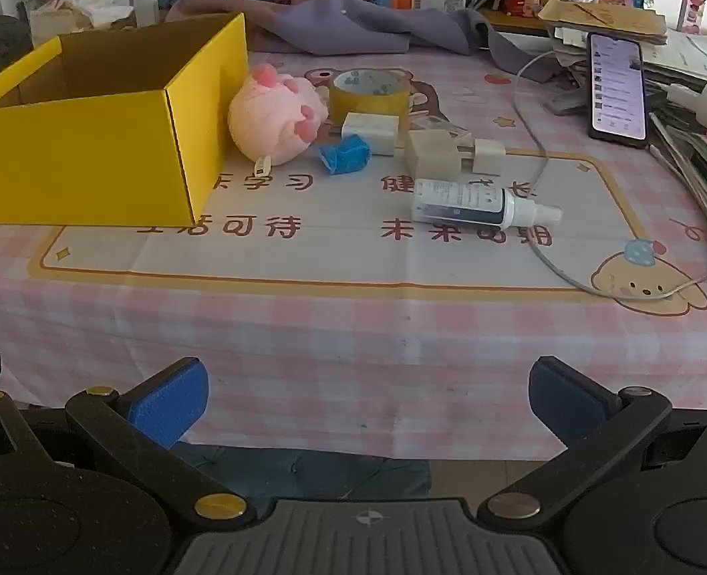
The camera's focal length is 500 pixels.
Compute the depth of the spot at (189,120) in camera coordinates. Roughly is fine. Reply in plain English. Answer: About 336 millimeters.
camera to the spot at (518,451) distance pls
Roughly is fine. Reply in plain English. Answer: Maybe 392 millimeters.
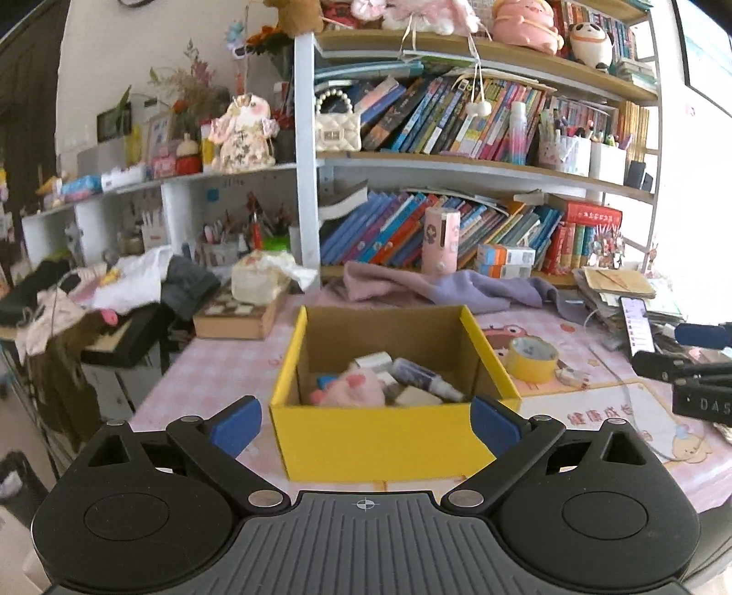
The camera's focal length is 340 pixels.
Compute the depth of the spot at (204,126) in camera coordinates. Roughly is fine. Reply in plain English. Answer: About 638 millimeters.
camera to the spot at (504,237) distance pls
Roughly is fine. Reply in plain English. Answer: Maybe 793 millimeters.
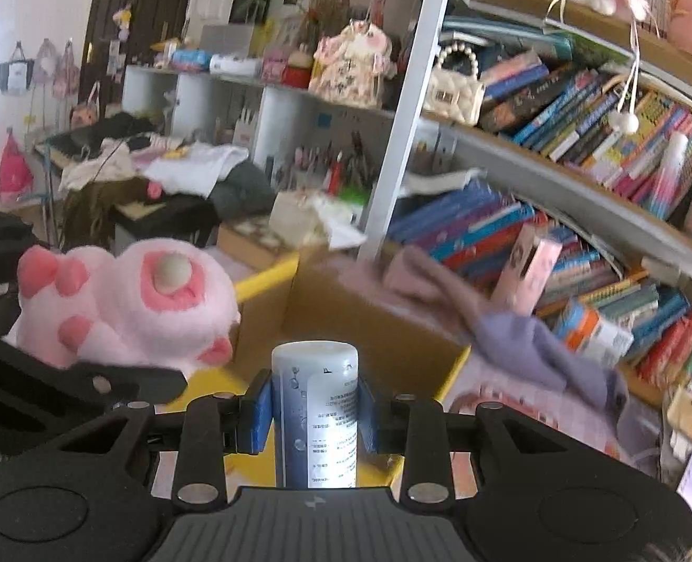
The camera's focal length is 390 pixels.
Compute the depth of the spot at (52,225) in camera coordinates. Roughly is fine. Reply in plain English. Answer: About 939 millimeters.
camera to the spot at (439,31) distance pls
Roughly is fine. Reply in plain English. Answer: Maybe 578 millimeters.
